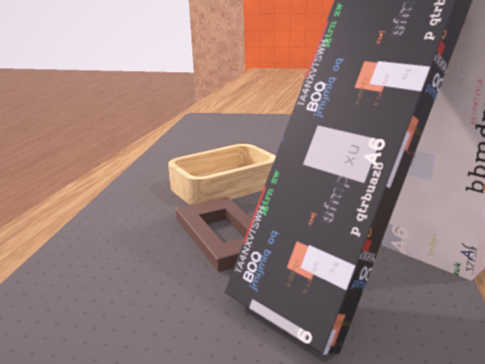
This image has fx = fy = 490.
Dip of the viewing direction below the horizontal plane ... 23°
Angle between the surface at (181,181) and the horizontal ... 89°
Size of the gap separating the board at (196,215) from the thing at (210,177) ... 1.0 centimeters
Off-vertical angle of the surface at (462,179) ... 0°
